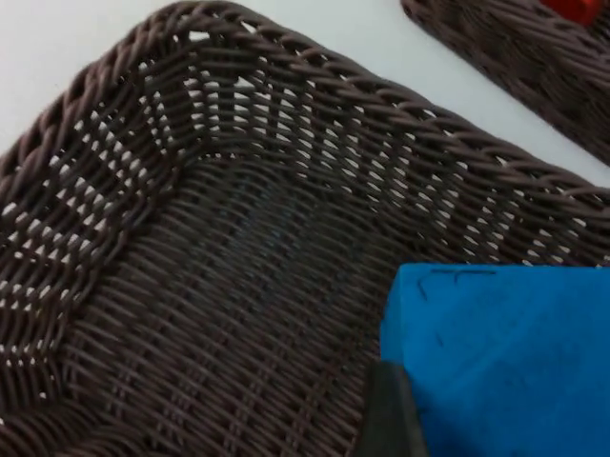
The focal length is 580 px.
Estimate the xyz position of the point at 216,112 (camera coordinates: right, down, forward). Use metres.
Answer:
(-0.039, -0.059, 0.261)

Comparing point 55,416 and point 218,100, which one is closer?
point 55,416

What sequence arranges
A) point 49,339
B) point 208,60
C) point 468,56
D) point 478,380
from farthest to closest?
point 468,56
point 208,60
point 49,339
point 478,380

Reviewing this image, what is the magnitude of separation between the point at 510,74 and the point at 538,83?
0.060ft

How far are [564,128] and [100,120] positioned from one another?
0.723 ft

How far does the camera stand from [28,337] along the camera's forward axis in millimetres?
219

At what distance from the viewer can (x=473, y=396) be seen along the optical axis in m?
0.109

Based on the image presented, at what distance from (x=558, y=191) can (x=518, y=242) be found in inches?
1.08

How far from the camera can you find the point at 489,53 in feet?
0.968

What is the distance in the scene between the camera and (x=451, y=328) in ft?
0.379

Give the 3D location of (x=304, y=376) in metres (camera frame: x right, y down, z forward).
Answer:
(0.000, 0.052, 0.229)

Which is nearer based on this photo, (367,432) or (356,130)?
(367,432)

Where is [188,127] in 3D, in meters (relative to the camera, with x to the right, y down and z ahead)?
(-0.052, -0.053, 0.259)

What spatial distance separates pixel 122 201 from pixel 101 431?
92mm

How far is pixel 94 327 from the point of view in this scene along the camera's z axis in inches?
9.05

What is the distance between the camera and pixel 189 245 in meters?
0.248

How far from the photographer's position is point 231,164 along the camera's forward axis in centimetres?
26.6

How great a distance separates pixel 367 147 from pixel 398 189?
2.3 centimetres

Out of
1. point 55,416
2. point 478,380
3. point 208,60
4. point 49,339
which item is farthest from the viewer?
point 208,60

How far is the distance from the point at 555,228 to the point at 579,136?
0.091 meters

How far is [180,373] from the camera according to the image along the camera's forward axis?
8.89 inches

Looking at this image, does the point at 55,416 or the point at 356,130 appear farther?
the point at 356,130

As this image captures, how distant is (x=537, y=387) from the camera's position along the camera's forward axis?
0.110 m
